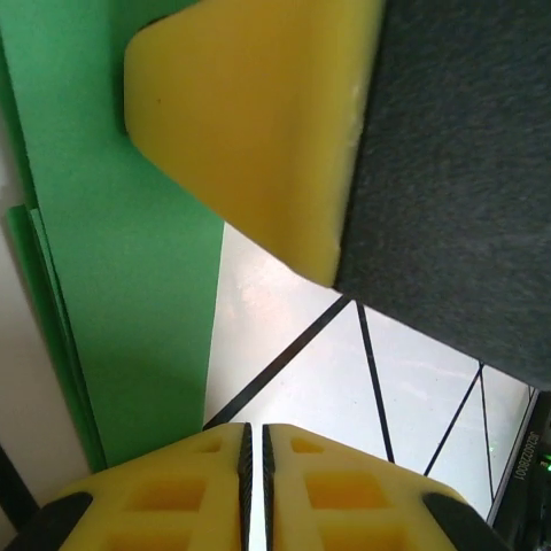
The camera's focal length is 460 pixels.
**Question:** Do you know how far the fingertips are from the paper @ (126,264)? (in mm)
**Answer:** roughly 46 millimetres

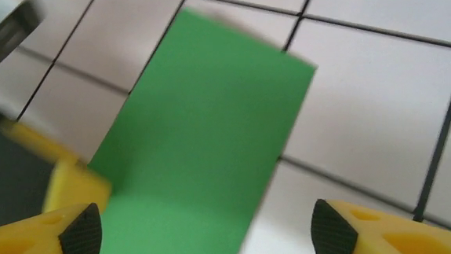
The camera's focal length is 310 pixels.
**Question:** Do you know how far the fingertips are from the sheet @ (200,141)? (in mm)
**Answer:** roughly 119 millimetres

